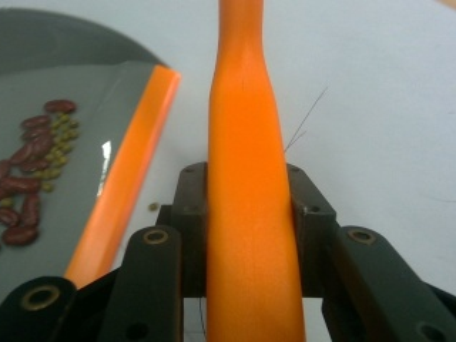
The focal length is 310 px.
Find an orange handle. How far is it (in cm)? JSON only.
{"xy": [252, 285], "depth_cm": 7.2}
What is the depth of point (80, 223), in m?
0.15
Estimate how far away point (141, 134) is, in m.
0.17
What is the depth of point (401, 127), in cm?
18.5
